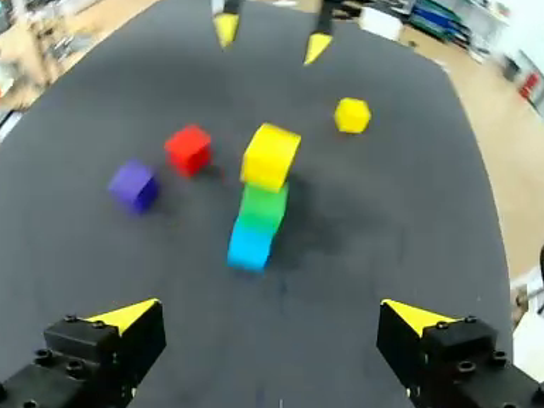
Query: A mislabeled point sits on the blue cube seen at [249, 246] although it was supposed to mark the purple cube seen at [136, 188]. Is the mistake an offset to the right or left?
Result: right
Query: To stop the purple cube seen at [136, 188] from being pushed sideways into the blue cube seen at [249, 246], which side of the purple cube seen at [136, 188] should a stopper go on, right or left, as the camera sees it?
Result: right
Query: To drag a selection box from the center of the red cube seen at [190, 146] to the center of the green cube seen at [262, 211] in top-origin pixel coordinates, would the y displacement be negative or positive?
Result: positive
Query: When the red cube seen at [190, 146] is dragged toward the photo's centre, which side of it leads, right or left?
Result: right
Query: Which side edge of the frame is the red cube seen at [190, 146] closest to: right or left?
Result: left
